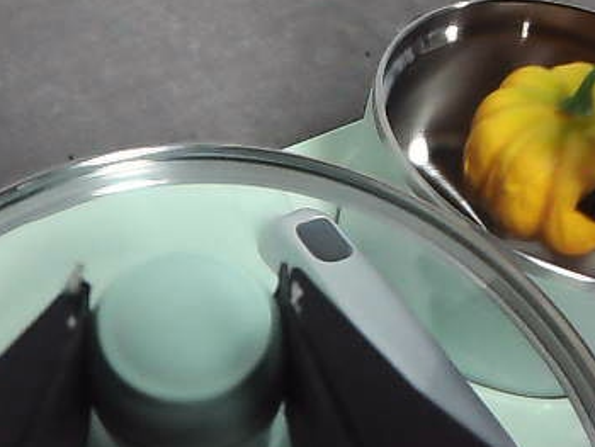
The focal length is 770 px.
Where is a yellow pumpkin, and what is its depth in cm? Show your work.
Pixel: (556, 128)
Edges: (549, 248), (582, 64)
Size in the image = √((582 - 549)² + (248 - 64)²) = 187 px
Real size ≈ 7.4 cm
Depth = focal length · real size / size in the image = 770 · 7.4 / 187 = 30.5 cm
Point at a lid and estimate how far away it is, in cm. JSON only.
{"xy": [114, 218], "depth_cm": 17.9}
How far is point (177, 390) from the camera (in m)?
0.101
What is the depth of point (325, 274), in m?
0.177
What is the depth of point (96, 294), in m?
0.170
